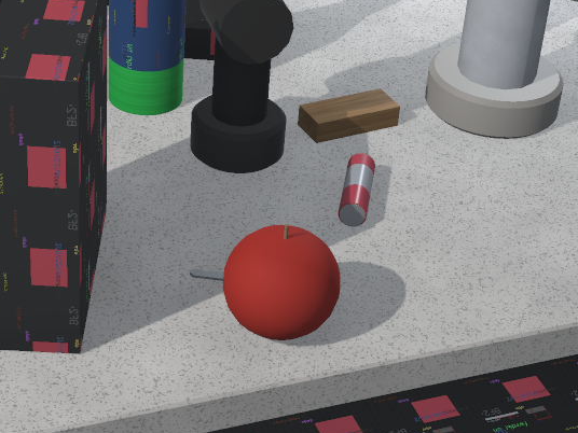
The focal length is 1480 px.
So which is further, the block at [348, 115] or the box at [43, 152]?
(a) the block
(b) the box
Answer: a
So which is further, point [321, 127] or point [236, 259]?
(a) point [321, 127]
(b) point [236, 259]
Answer: a
So which is further, point [76, 307] or point [246, 102]?
(a) point [76, 307]
(b) point [246, 102]
Answer: b
So which is further, point [92, 232] or point [343, 117]?
(a) point [92, 232]
(b) point [343, 117]
Answer: b
Estimate how far from the lens the battery at [356, 190] is.
(a) 25.6 inches
(b) 42.7 inches
Answer: b
What's the depth of point [469, 289] in this frame?
(a) 24.2 inches
(b) 40.5 inches
Answer: b
